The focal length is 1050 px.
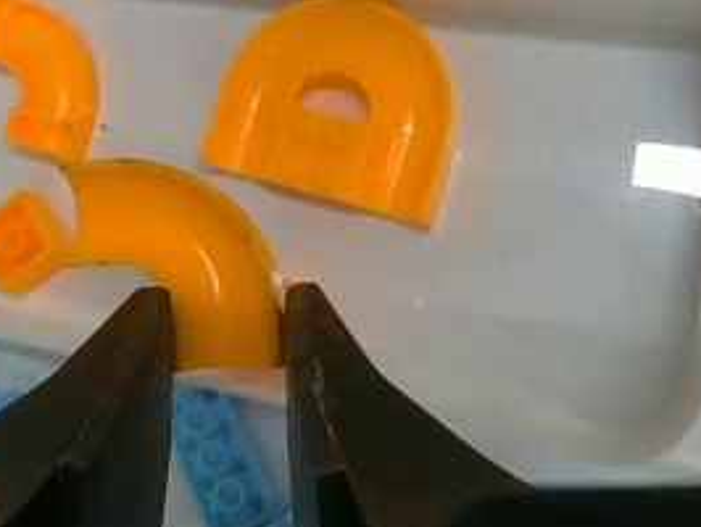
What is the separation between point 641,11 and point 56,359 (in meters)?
0.139

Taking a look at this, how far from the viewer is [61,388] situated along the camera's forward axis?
0.338 feet

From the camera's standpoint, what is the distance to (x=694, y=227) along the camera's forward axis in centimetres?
19.4

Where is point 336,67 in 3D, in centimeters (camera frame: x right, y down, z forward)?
(-0.3, -3.8, 20.1)

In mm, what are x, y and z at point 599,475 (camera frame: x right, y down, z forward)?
(45, 38, 196)

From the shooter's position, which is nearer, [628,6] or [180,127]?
[628,6]

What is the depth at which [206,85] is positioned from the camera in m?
0.217

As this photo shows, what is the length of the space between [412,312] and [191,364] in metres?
0.066

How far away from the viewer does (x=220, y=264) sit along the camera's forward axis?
0.146m

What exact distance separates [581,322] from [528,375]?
14mm

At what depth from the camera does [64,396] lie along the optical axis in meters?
0.101

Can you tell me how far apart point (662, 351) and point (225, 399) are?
0.084 m

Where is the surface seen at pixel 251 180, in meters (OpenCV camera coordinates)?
(-0.021, -0.017, 0.213)

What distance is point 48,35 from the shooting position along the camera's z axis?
0.219 meters

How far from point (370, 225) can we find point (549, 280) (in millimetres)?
36

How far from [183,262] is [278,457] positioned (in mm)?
76

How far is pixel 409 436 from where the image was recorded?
92mm

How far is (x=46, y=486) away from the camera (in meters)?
0.080

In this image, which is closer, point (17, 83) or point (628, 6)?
point (628, 6)

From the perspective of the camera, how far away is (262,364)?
0.147 m
